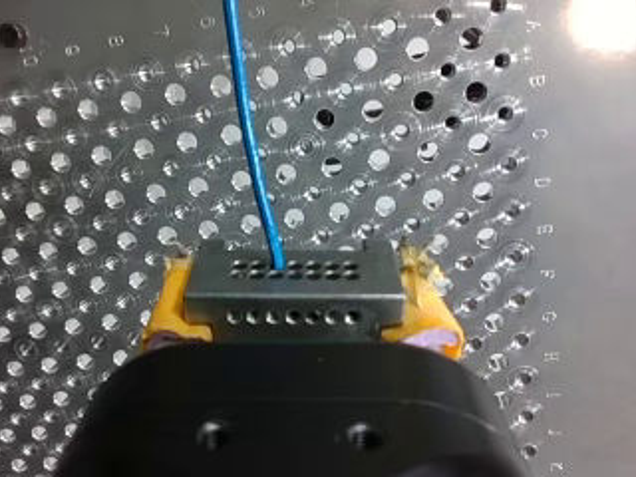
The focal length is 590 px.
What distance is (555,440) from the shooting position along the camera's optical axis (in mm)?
285

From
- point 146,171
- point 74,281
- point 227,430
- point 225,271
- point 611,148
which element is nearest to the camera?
point 227,430

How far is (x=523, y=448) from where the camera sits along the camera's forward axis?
287 mm

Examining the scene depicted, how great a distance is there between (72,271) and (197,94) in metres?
0.108

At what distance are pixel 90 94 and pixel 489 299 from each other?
0.195m

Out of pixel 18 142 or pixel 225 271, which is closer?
pixel 225 271

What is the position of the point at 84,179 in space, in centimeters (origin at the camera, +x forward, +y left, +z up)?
(26.6, 10.6, 2.7)

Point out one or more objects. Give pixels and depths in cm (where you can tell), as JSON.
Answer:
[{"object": "blue cable", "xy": [251, 128]}, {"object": "grey connector", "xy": [291, 285], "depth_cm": 12.1}]

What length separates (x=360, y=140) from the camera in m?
0.248

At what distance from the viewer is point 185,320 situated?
121mm

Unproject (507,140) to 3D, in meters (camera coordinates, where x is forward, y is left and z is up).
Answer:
(0.242, -0.076, 0.039)

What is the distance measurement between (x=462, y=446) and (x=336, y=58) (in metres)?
0.191

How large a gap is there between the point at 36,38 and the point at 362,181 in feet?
0.492

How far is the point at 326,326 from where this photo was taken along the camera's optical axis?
0.119 m

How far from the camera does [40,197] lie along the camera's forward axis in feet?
0.888

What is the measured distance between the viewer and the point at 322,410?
78mm

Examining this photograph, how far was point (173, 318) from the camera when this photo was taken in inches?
4.73

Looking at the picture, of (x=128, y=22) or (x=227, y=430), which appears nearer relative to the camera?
(x=227, y=430)
